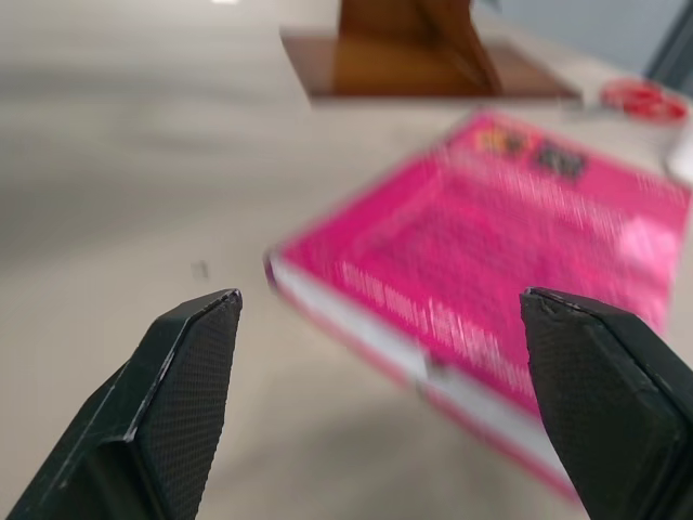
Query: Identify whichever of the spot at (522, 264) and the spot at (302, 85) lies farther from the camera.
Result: The spot at (302, 85).
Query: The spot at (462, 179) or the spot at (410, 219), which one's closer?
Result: The spot at (410, 219).
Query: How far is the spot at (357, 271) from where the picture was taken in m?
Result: About 0.170 m.
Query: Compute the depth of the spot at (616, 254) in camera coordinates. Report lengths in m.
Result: About 0.197 m.
